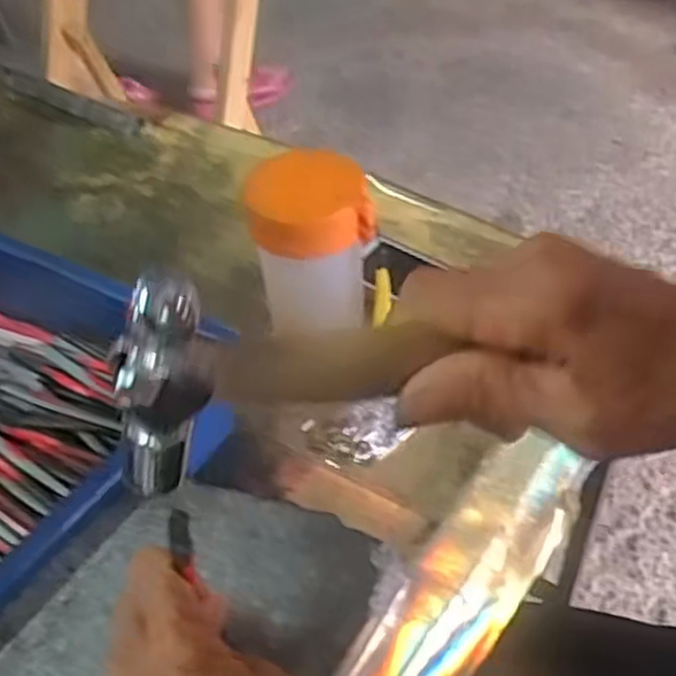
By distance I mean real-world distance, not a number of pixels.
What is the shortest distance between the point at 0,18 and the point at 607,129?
54.15 inches

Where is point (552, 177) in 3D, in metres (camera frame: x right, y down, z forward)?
(0.423, -0.314, 1.647)

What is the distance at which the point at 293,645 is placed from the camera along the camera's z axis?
1.196 ft

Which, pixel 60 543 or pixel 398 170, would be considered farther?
pixel 398 170

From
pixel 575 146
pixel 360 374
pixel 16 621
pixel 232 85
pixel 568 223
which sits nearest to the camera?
pixel 360 374

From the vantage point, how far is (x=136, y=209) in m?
0.70

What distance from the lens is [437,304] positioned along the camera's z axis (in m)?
0.23

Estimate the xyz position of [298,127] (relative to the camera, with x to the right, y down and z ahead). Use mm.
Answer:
(-78, -432, 1780)

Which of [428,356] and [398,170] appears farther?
[398,170]

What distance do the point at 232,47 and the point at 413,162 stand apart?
20.65 inches

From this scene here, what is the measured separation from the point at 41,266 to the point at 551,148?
1361 millimetres

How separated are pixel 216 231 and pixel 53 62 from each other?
30.77 inches

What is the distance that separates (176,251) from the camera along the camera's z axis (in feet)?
2.16

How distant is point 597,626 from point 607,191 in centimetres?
127.2

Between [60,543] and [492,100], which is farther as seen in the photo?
[492,100]

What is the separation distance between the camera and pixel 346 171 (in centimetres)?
49.0

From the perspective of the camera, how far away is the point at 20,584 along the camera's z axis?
398 millimetres

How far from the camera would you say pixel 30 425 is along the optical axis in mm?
480

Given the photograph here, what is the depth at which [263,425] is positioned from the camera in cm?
52.6

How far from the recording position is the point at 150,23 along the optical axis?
1.98 metres

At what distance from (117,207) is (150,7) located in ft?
4.65

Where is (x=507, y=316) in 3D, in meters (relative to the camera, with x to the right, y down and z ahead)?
(0.046, -0.006, 0.224)

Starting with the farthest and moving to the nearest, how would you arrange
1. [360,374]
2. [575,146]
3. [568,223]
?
1. [575,146]
2. [568,223]
3. [360,374]
